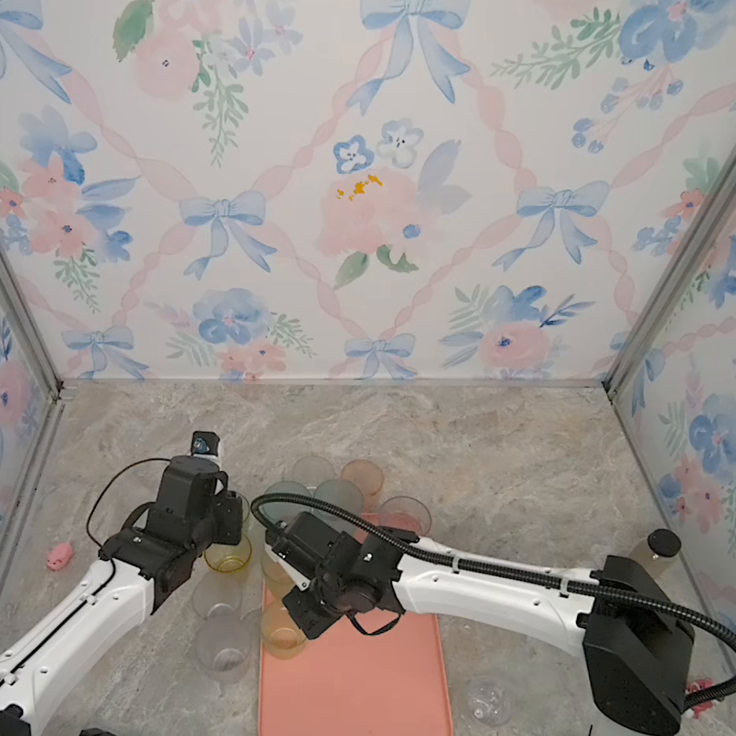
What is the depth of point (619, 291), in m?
1.122
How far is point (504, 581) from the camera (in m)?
0.523
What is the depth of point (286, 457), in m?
1.130
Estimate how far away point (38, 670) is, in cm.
46.1
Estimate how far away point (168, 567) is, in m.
0.601
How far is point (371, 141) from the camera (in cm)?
91.4
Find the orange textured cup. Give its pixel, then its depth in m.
(363, 474), 1.037 m
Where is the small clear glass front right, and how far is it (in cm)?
(490, 704), 82.2 cm
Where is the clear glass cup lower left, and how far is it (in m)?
(223, 645), 0.886 m
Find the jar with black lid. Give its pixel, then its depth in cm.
(664, 542), 89.8 cm
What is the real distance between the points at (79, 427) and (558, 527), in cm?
92.5
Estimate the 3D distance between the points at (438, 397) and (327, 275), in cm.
35.0
